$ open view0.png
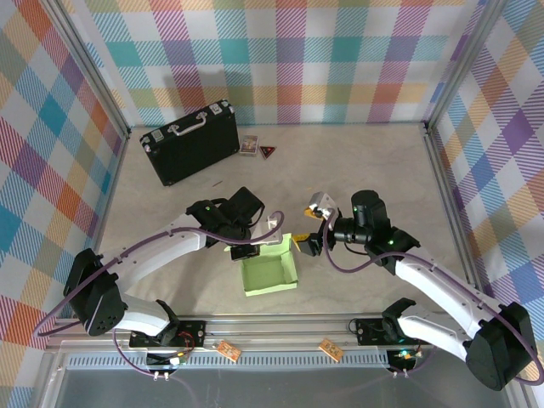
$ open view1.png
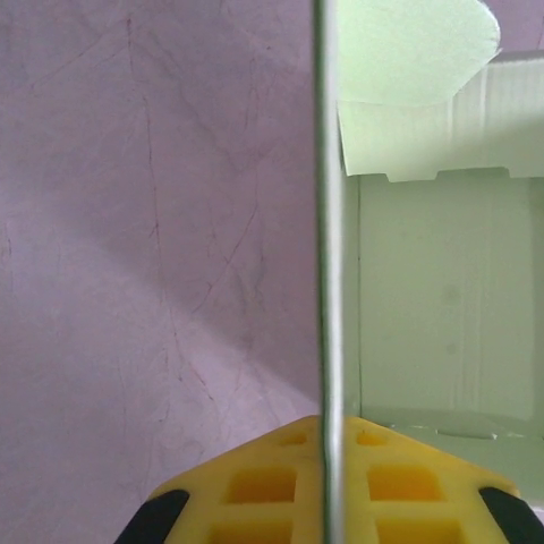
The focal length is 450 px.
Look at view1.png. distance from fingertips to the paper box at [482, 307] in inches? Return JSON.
{"value_in": 4.9}
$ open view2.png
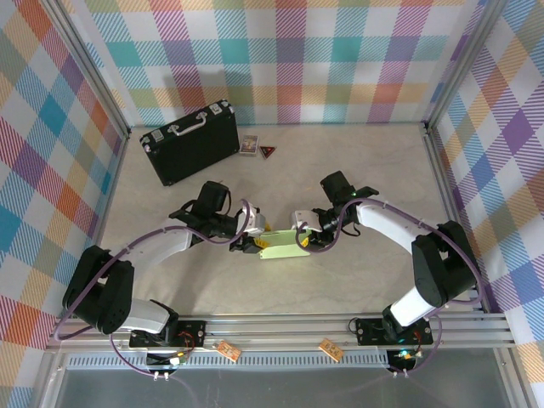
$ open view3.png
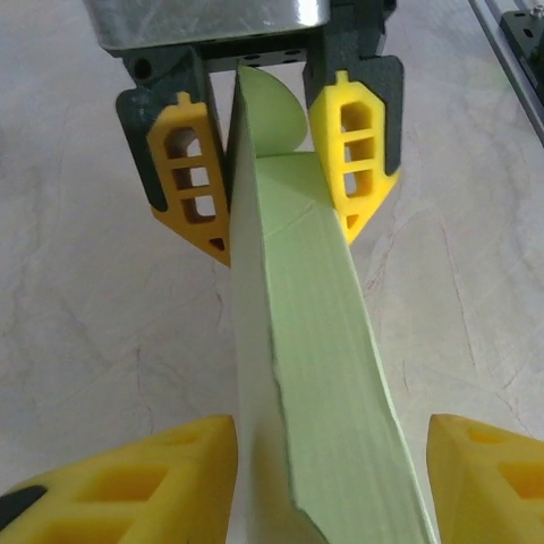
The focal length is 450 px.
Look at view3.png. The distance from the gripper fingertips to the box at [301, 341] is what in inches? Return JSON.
{"value_in": 1.4}
